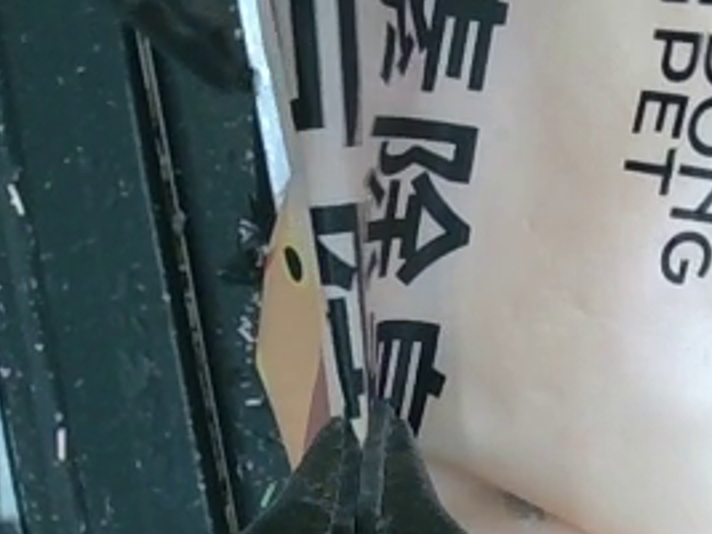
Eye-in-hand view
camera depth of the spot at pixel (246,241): 321 millimetres
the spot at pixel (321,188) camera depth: 126 millimetres
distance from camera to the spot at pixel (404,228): 143 millimetres
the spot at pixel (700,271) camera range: 134 millimetres
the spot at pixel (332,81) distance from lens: 125 millimetres
